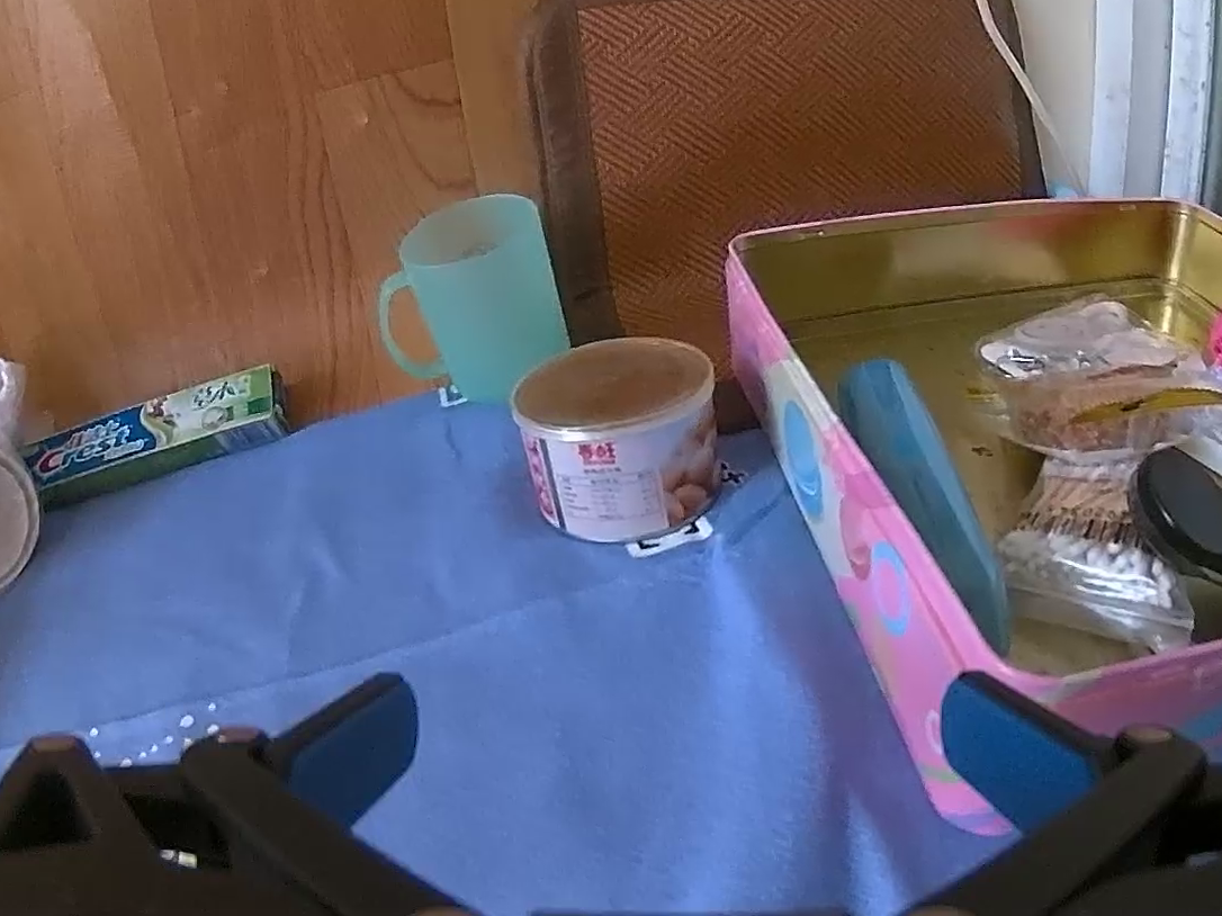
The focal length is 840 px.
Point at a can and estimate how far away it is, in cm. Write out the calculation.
Location: (614, 439)
Edges: (523, 443), (715, 438)
Apparent span = sqrt((715 - 523)^2 + (443 - 438)^2) = 192 px
True span: about 8.0 cm
Depth = focal length * true span / apparent span = 840 * 8.0 / 192 = 35.0 cm
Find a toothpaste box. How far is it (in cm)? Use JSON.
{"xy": [159, 433], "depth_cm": 44.5}
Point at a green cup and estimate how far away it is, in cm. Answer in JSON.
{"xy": [474, 298], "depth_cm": 44.1}
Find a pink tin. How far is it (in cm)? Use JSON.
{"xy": [851, 546], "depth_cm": 27.8}
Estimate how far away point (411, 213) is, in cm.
50.4
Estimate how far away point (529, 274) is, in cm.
45.1
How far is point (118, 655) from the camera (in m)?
0.315
